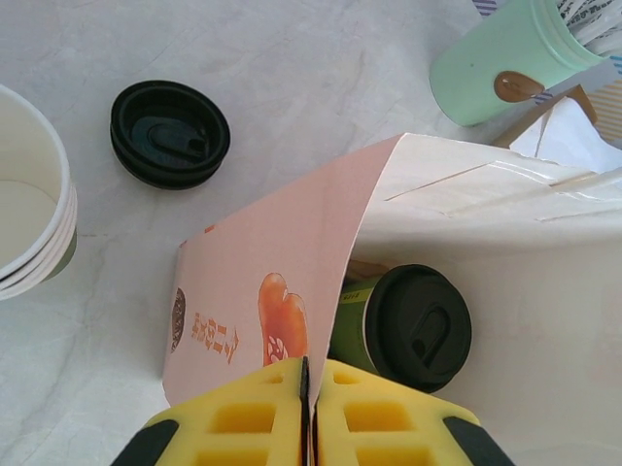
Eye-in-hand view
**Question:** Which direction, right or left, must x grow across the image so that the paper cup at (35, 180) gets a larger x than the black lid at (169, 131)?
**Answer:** left

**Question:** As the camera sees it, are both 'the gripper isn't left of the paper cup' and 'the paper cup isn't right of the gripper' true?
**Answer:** yes

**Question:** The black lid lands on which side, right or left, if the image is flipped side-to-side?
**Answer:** right

